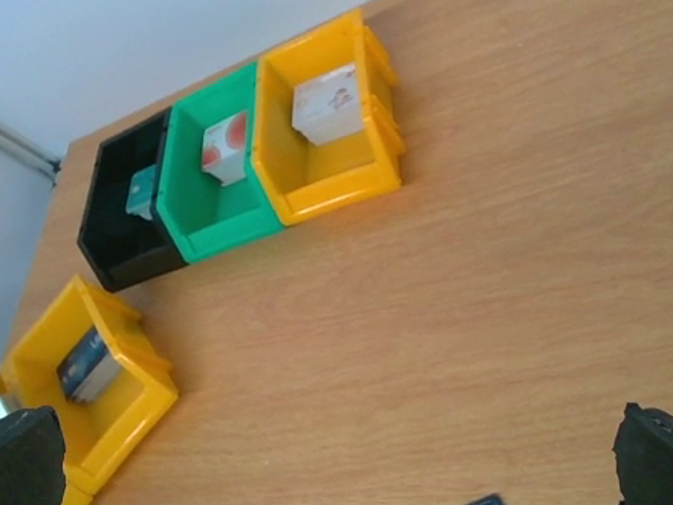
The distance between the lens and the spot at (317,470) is 46 centimeters.
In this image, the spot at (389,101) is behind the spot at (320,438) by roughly 11 centimeters.
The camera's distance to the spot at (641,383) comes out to 37 centimeters.
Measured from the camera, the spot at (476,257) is 47 centimeters away.
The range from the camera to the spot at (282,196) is 54 centimeters.
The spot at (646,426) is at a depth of 9 centimeters.
